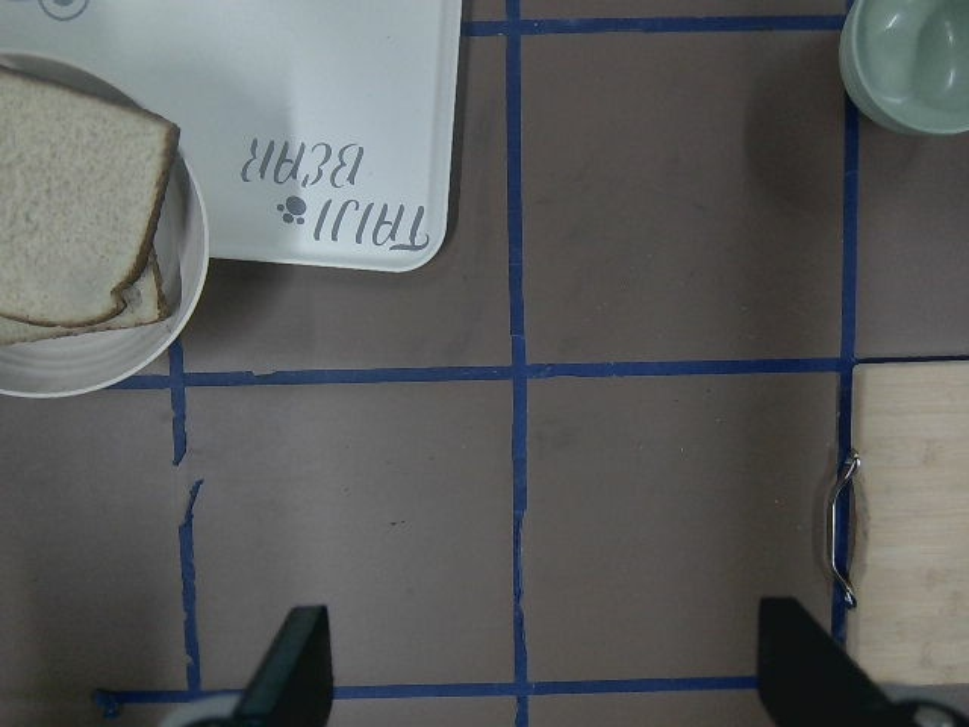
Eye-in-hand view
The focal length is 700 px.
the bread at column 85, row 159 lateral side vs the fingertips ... left
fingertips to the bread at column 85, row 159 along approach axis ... 0.243m
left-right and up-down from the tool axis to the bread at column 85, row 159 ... 0.234m to the left, 0.144m up
